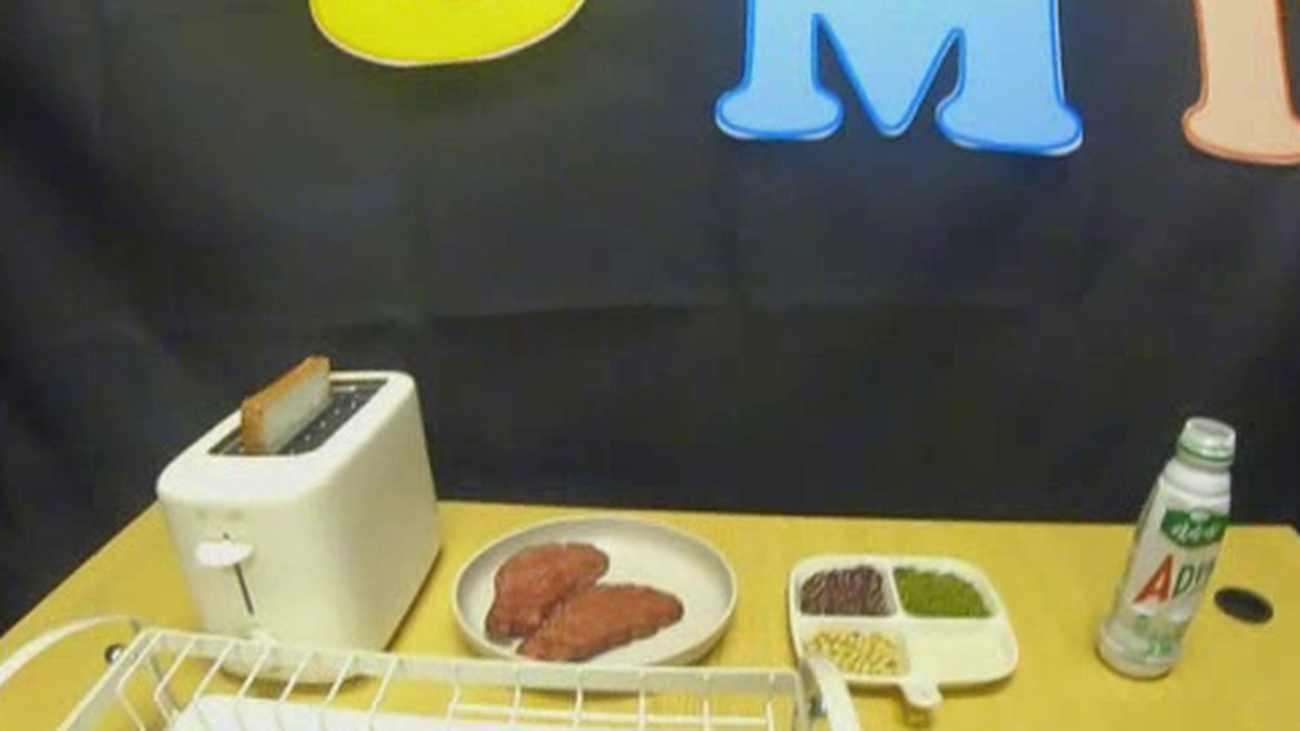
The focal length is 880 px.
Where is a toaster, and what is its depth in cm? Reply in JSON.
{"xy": [299, 522], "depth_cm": 47.9}
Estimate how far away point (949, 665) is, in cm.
55.4
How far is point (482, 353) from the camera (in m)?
0.845
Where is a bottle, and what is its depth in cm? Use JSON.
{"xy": [1183, 514], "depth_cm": 48.7}
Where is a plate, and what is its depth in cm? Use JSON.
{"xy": [659, 554], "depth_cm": 68.9}
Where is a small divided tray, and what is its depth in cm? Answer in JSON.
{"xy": [909, 649], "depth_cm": 57.0}
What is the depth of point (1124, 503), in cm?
91.1
